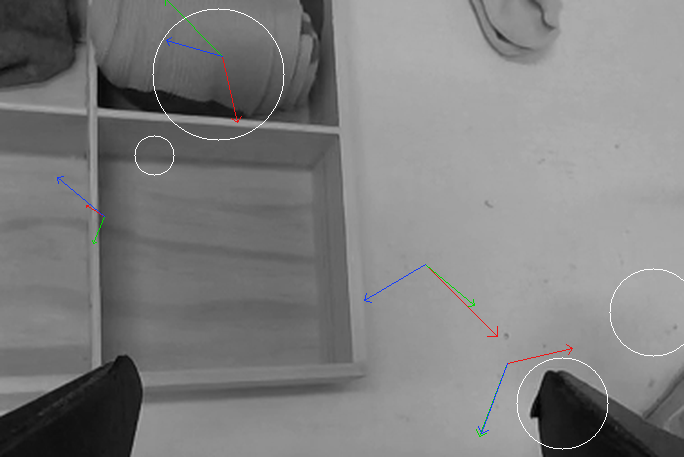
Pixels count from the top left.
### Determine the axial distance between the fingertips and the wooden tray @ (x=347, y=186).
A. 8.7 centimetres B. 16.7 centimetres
B. 16.7 centimetres

